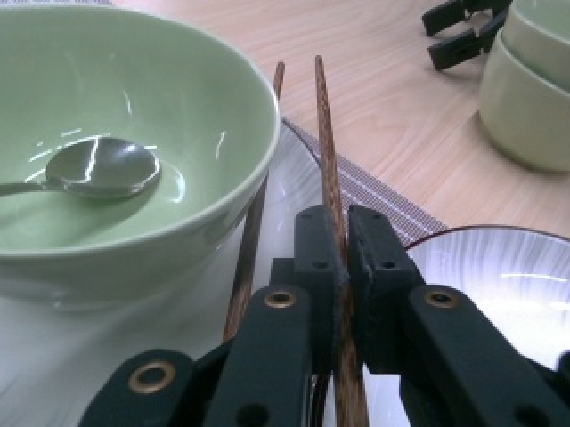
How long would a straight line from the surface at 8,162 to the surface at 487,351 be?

Roughly 16.9 cm.

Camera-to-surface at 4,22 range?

Roughly 14.3 cm.

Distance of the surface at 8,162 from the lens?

Roughly 15.0 cm.

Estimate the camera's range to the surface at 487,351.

Roughly 5.6 cm.

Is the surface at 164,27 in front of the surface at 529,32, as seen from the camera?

Yes.

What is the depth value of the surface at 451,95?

Roughly 32.1 cm.

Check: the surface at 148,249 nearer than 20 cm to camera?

Yes.

